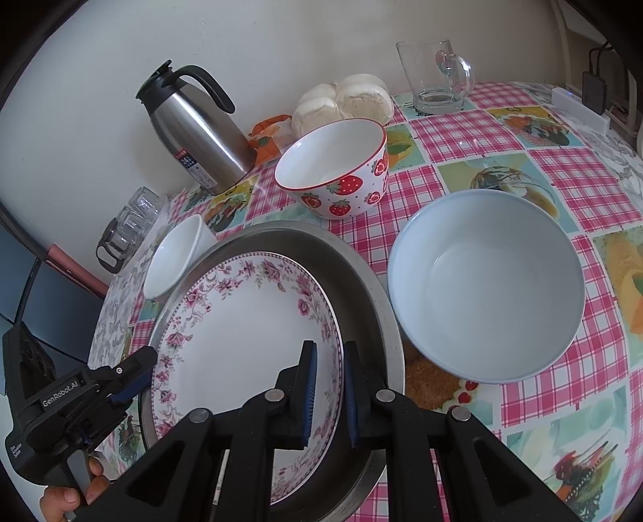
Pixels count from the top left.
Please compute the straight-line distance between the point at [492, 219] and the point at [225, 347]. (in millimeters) about 220 millimeters
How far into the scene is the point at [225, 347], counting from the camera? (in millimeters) about 188 millimeters
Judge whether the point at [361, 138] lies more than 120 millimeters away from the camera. yes
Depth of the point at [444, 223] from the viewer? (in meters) about 0.140 meters
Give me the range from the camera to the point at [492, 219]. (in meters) about 0.128 meters
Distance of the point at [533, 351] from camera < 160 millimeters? yes
